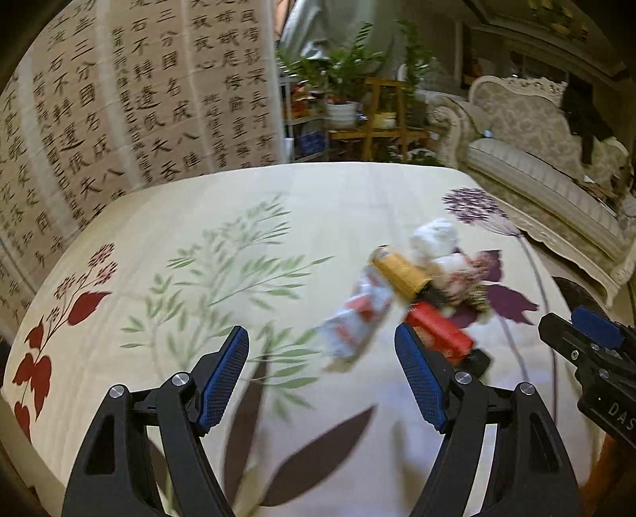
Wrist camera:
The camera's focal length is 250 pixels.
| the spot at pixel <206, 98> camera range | 64.2 cm. |
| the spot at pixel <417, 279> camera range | 17.4 cm. |
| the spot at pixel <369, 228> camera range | 25.6 cm. |
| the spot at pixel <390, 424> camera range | 12.1 cm. |
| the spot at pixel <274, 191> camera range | 33.1 cm. |
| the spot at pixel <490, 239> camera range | 23.5 cm. |
